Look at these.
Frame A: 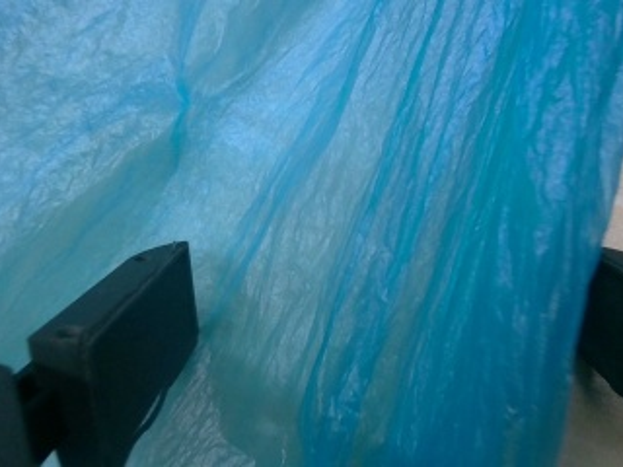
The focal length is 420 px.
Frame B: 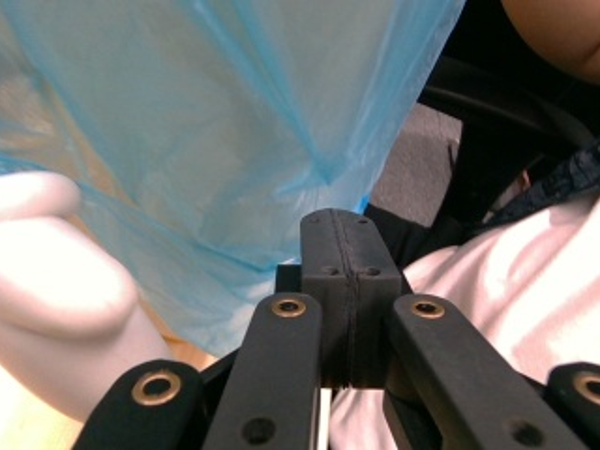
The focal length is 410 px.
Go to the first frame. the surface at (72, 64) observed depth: 137mm
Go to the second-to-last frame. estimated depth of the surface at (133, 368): 68mm
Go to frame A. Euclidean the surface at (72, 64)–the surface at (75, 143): 37mm
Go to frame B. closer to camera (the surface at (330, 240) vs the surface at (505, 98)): the surface at (330, 240)
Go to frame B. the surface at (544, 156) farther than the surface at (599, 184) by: 156mm
